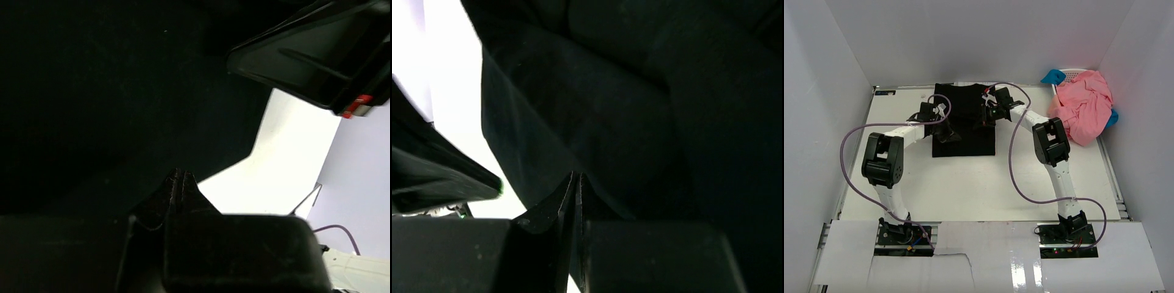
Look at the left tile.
The depth gap between the narrow wedge @ (x=180, y=183) and the farther surface at (x=259, y=42) is 3.2 centimetres.
The depth gap between the surface at (x=171, y=77) and the farther surface at (x=212, y=114) is 5.1 centimetres.
Measured from the camera, the surface at (x=136, y=40) is 13.2 centimetres away.
The surface at (x=94, y=123) is at a depth of 13.5 centimetres.
The surface at (x=68, y=27) has a depth from the camera of 10.7 centimetres.
The Euclidean distance from the narrow wedge @ (x=180, y=183) to the surface at (x=212, y=114) measures 10.8 centimetres.
Seen from the camera, the surface at (x=63, y=93) lies at a depth of 11.7 centimetres.
The Euclidean distance from the surface at (x=171, y=77) to the surface at (x=63, y=93) measures 7.0 centimetres.
